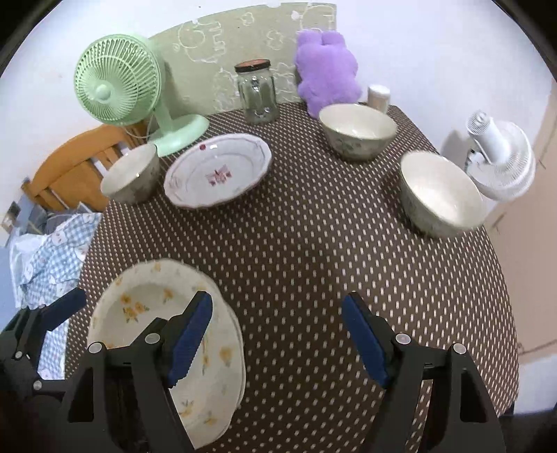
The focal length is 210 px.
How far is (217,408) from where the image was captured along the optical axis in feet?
0.402

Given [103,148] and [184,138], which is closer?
[184,138]

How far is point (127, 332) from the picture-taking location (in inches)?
7.50

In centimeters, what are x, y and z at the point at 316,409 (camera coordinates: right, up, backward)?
(3.6, -15.8, -14.9)

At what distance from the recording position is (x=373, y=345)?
0.231 ft

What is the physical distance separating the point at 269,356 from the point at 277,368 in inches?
0.54

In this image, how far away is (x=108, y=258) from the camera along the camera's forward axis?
26.8cm

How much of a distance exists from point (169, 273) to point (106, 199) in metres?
0.787

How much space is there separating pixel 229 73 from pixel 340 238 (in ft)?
1.514

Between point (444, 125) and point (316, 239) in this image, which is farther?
point (444, 125)

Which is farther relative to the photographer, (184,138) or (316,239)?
(184,138)

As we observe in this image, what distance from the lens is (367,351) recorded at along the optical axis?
75 millimetres

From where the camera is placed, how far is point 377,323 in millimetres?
79

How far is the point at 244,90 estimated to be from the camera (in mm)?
336

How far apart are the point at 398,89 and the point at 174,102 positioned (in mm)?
602

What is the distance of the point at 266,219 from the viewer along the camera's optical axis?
271mm

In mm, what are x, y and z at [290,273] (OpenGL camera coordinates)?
(15, -38, -227)
